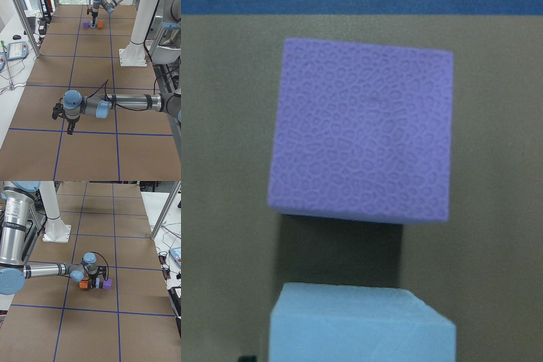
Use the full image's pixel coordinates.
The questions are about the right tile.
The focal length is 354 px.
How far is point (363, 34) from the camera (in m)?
0.19
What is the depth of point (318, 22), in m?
0.19
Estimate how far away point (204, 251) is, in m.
0.17
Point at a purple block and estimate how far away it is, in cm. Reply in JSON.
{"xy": [363, 132], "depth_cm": 12.0}
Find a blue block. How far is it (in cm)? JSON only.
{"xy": [360, 325], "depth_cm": 11.3}
